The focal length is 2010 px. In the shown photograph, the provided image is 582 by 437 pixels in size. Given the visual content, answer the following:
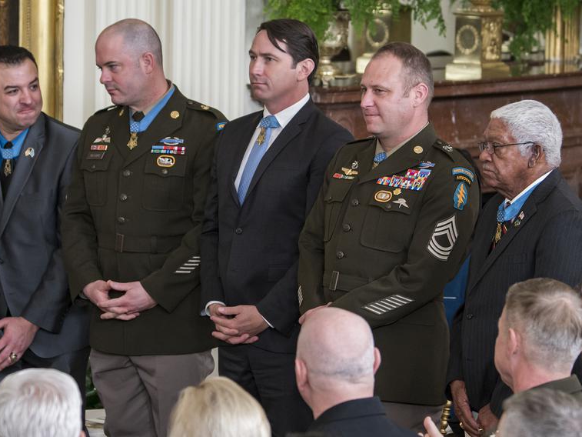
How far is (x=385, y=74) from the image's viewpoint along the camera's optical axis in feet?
23.0

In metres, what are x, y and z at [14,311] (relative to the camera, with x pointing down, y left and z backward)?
(0.38, 1.13, -8.21)

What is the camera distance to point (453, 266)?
684cm

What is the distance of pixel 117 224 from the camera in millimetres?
7999

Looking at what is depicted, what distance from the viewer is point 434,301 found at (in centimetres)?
705

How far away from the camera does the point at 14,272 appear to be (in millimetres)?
8201

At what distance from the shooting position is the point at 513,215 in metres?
7.06

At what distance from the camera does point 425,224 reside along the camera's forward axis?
6.79m

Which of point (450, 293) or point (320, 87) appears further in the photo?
point (320, 87)

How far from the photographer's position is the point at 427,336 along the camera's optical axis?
6986 mm

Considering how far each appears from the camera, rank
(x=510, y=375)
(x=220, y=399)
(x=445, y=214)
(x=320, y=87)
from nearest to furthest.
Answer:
(x=220, y=399) < (x=510, y=375) < (x=445, y=214) < (x=320, y=87)

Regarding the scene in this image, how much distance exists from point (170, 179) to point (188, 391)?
3529 millimetres

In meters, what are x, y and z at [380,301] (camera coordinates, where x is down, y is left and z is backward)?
(0.28, -0.30, -6.74)

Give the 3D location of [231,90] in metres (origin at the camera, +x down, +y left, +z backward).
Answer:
(-0.73, 0.34, -11.46)

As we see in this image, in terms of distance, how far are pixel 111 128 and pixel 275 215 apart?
103cm

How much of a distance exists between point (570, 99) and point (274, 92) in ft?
23.9

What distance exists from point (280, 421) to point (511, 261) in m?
1.14

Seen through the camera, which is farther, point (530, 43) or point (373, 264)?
point (530, 43)

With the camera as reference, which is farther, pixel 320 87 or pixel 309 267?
pixel 320 87

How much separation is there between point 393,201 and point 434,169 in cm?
18

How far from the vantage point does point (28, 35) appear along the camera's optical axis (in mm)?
10693

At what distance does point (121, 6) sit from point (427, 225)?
14.5 ft

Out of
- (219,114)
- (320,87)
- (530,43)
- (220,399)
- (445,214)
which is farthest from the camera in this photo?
(530,43)
